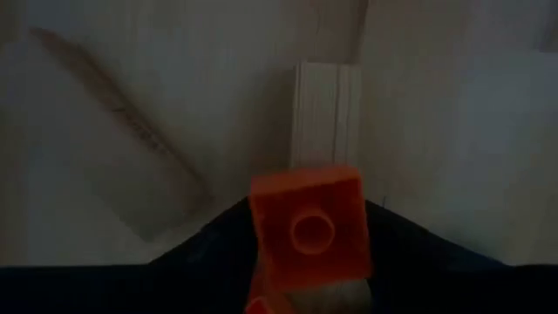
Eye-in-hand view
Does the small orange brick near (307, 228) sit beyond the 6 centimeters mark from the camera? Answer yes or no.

yes

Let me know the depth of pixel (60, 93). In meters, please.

Maybe 0.095 meters.

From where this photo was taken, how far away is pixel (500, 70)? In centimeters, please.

It's about 11.1 centimeters away.

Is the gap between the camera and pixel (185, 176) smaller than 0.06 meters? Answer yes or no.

no

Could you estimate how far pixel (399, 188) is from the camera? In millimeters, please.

It's roughly 117 millimeters from the lens.

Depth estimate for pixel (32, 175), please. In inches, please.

That's 4.3 inches.

